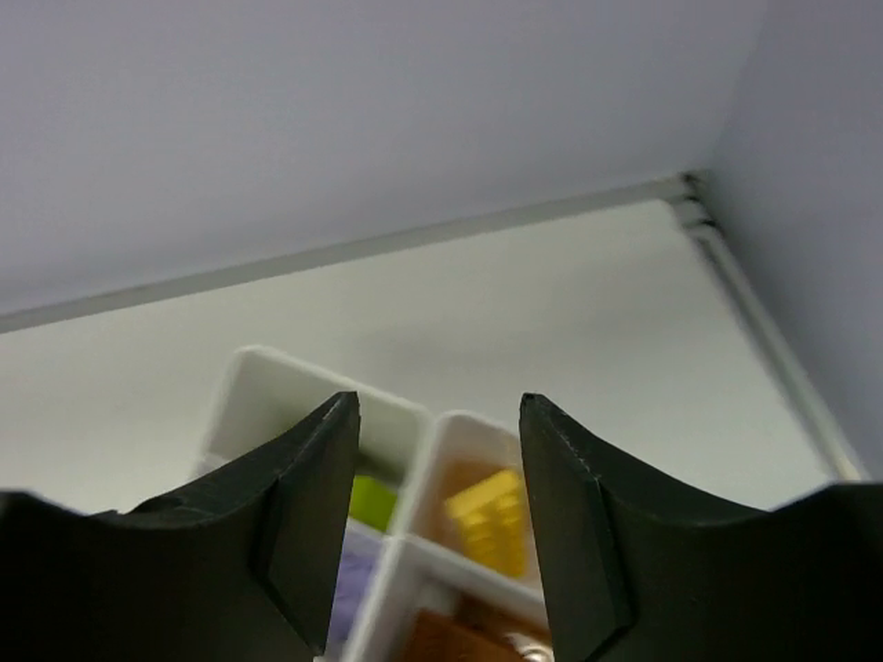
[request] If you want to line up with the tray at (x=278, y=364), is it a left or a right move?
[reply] left
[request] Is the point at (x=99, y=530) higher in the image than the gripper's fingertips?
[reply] no
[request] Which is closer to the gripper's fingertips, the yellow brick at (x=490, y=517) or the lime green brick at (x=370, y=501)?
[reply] the yellow brick
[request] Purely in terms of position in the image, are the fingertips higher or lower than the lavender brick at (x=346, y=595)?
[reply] higher
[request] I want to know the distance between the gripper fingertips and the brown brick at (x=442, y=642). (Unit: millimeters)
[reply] about 179 millimeters
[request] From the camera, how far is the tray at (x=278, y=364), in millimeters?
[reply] about 231 millimeters
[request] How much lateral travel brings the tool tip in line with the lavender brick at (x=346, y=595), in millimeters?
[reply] left by 43 millimeters
